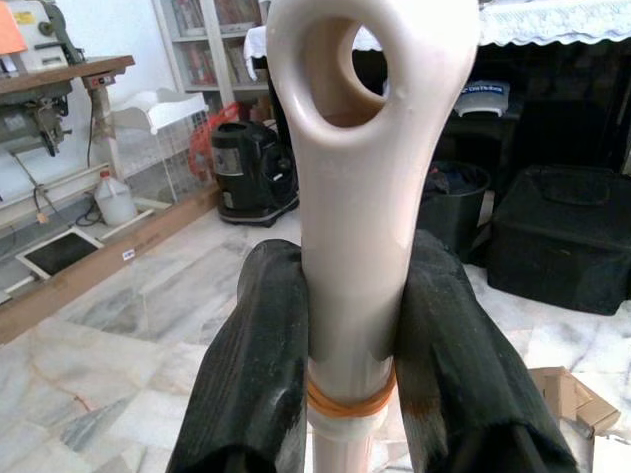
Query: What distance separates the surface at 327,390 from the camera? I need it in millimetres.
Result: ~93 millimeters
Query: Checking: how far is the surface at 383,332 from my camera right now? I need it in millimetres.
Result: ~81 millimeters
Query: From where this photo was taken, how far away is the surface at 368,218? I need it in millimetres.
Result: ~67 millimeters
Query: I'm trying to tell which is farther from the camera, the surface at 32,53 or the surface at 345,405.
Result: The surface at 32,53
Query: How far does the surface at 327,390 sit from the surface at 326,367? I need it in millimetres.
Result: ~8 millimeters
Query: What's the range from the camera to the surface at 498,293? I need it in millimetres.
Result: ~1200 millimeters
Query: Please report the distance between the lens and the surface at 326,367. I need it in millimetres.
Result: ~88 millimeters
